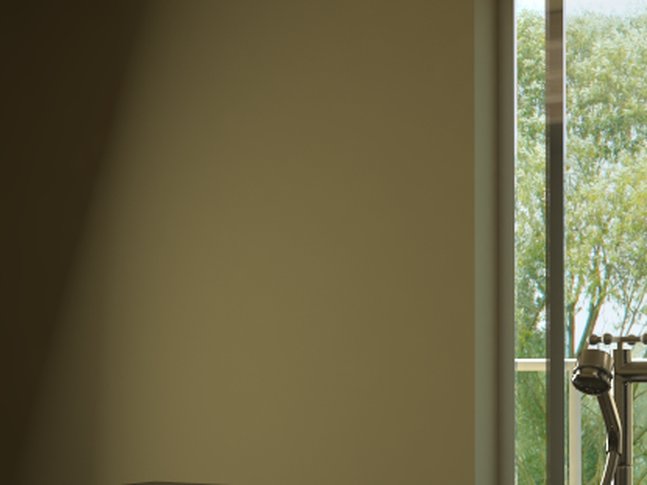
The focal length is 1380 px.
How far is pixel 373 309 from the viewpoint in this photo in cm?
481

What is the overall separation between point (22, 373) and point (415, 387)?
74.2 inches

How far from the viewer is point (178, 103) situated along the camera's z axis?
17.7 feet

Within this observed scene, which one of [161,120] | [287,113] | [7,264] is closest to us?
[287,113]

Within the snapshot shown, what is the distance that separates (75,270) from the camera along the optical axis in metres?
5.66

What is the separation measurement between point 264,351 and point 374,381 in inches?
19.5

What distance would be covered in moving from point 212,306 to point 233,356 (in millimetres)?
209

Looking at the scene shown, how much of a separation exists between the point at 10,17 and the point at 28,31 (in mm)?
132

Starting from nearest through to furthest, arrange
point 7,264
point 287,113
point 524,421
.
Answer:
point 524,421 → point 287,113 → point 7,264

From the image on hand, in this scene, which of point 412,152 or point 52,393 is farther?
point 52,393

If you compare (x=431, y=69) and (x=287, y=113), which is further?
(x=287, y=113)

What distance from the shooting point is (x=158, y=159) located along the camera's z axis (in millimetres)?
5448

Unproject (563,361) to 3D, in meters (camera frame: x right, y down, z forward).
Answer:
(0.80, 0.39, 4.55)

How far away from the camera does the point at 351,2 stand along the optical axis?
496cm

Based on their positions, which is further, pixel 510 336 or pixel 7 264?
pixel 7 264

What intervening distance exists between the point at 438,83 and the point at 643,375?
2.92 meters

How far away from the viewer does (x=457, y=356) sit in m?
4.60

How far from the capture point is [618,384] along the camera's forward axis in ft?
6.28

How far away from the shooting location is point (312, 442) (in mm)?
4918

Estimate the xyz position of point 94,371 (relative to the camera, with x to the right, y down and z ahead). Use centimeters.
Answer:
(-89, 51, 556)

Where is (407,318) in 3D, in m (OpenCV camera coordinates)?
(0.29, 0.26, 4.72)

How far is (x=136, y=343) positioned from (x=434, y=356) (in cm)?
134

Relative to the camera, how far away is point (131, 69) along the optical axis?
5560mm
